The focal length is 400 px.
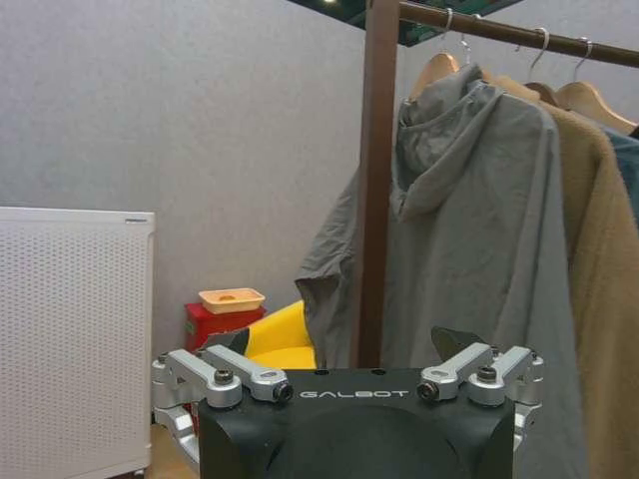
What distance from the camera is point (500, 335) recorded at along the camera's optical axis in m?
0.390

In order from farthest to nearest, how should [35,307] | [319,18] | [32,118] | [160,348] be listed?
1. [319,18]
2. [160,348]
3. [32,118]
4. [35,307]

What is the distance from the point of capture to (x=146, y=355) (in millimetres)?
1501

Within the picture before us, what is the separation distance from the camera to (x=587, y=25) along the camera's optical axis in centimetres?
170.6

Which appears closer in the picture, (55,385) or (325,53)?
(55,385)

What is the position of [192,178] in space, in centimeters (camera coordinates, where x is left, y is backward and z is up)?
(62.0, -191.0, 32.5)

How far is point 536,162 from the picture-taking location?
388mm

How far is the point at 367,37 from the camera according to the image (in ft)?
1.876

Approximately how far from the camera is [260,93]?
205.1cm

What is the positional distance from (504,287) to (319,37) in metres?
2.149

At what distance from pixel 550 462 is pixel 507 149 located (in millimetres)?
313

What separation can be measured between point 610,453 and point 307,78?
7.072ft

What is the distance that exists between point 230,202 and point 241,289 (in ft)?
1.522

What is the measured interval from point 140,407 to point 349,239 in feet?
4.146

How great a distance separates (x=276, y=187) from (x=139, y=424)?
50.75 inches

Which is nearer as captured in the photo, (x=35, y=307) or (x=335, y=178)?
(x=35, y=307)

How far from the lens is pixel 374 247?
0.575 m

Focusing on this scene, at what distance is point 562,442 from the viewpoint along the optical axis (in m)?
0.348

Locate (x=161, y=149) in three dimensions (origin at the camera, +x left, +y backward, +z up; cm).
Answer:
(73.5, -181.8, 44.4)

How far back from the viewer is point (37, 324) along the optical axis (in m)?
1.305

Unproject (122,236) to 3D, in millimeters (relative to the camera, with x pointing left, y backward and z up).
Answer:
(710, -1410, 32)

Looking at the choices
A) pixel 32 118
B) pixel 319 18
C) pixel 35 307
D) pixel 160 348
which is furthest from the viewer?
pixel 319 18
